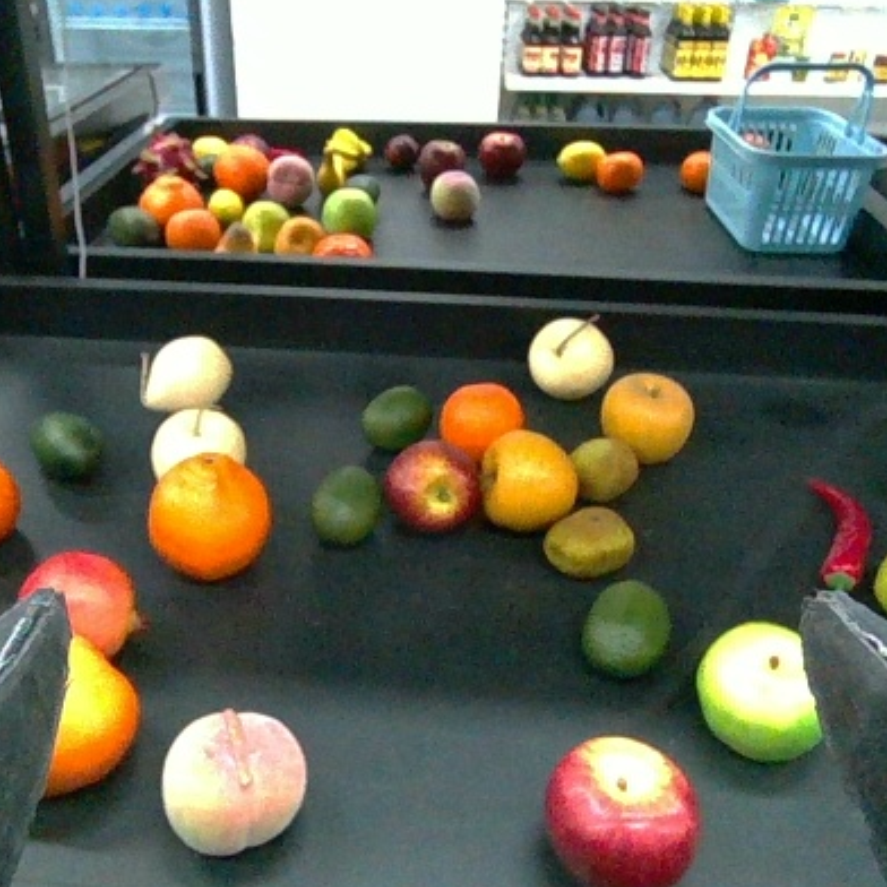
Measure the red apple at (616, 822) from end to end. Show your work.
Real size ≈ 8.5 cm
Opposite edges: (569, 870), (675, 764)
Size in the image = √((675 − 569)² + (870 − 764)²) = 150 px
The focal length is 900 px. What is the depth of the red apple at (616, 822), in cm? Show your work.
Distance from the camera = focal length × real size / size in the image = 900 × 8.5 / 150 = 51.0 cm
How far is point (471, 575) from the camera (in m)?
0.749
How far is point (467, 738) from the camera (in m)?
0.602
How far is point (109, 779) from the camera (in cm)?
57.1
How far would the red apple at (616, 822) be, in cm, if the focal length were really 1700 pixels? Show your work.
Distance from the camera = focal length × real size / size in the image = 1700 × 8.5 / 150 = 96.3 cm
